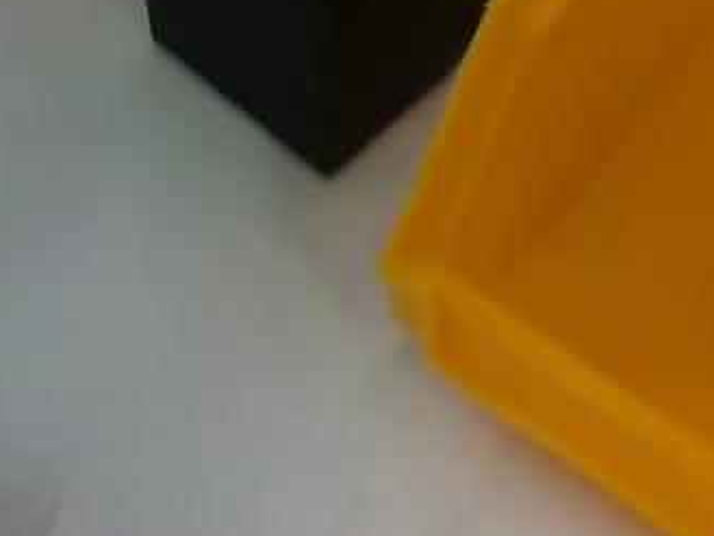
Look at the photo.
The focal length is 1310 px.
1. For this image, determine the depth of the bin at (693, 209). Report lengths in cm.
38cm.
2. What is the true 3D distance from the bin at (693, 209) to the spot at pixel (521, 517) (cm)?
10cm.
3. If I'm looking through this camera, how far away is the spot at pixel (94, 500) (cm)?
33cm.
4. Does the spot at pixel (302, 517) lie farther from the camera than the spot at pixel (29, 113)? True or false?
False.
